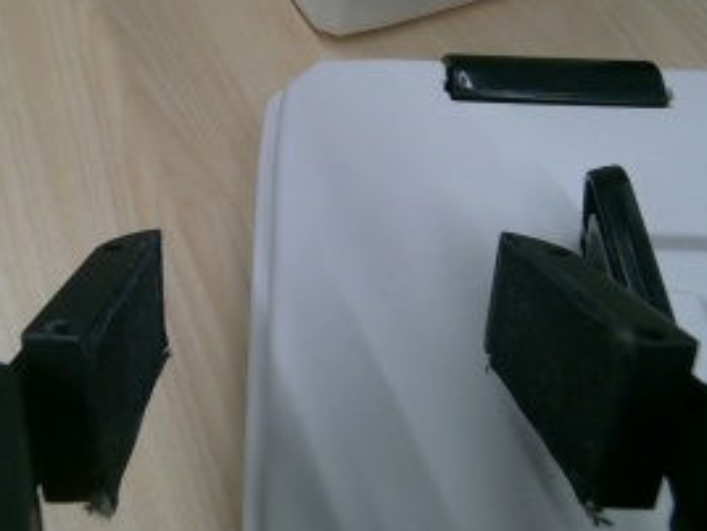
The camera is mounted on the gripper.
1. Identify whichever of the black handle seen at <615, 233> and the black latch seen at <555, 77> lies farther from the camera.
It's the black latch.
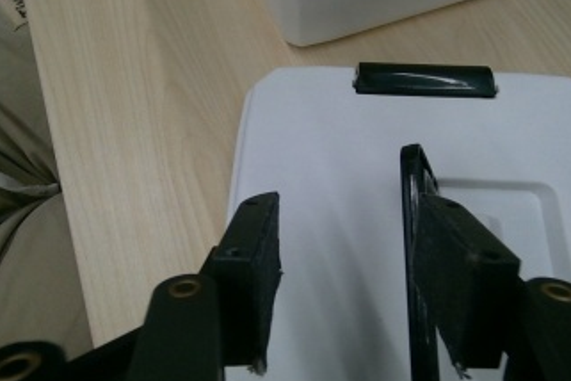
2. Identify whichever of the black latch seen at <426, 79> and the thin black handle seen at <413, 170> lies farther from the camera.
It's the black latch.
